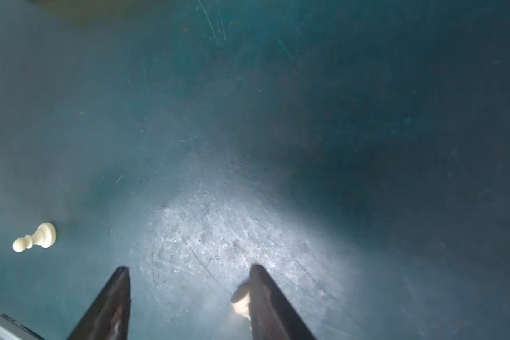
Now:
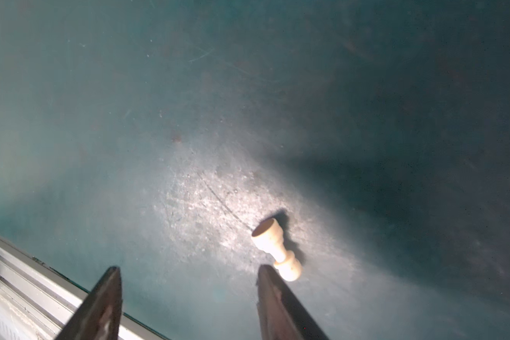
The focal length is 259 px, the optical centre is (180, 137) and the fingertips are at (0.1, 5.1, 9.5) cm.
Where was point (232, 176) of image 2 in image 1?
[214, 244]
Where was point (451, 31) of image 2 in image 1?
[375, 147]
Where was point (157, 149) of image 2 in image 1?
[146, 214]
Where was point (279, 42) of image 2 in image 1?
[254, 136]
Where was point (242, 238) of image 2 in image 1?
[222, 301]
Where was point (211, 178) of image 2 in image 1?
[195, 244]
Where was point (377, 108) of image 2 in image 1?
[328, 198]
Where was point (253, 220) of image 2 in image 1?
[232, 285]
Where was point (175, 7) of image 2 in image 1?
[168, 95]
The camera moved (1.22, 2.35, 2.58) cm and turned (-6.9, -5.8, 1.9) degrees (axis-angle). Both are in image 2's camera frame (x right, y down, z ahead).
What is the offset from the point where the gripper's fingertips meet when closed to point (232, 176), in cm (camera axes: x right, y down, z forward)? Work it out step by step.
Match in image 1: (214, 244)
Lens distortion: small, but non-square pixels can throw off triangulation
Depth by eye ≈ 15.3 cm
Right of the camera = (x - centre x) · depth / focal length = (232 - 180) · 15.3 / 259 = 3.1 cm
Down from the camera = (y - centre y) · depth / focal length = (176 - 137) · 15.3 / 259 = 2.3 cm
Offset = (right, down, depth) - fingertips = (3.1, 2.3, 15.3) - (0.1, 5.1, 9.5) = (3.0, -2.8, 5.8) cm
Between the fingers? no
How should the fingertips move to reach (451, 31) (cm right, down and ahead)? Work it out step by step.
Match in image 1: (375, 147)
Lens distortion: small, but non-square pixels can throw off triangulation
Depth by eye ≈ 9.8 cm
Right of the camera ≈ 10.3 cm
Down from the camera ≈ -3.8 cm
Offset = (right, down, depth) - fingertips = (10.3, -3.8, 9.8) - (0.1, 5.1, 9.5) = (10.2, -8.9, 0.3) cm
Between the fingers? no
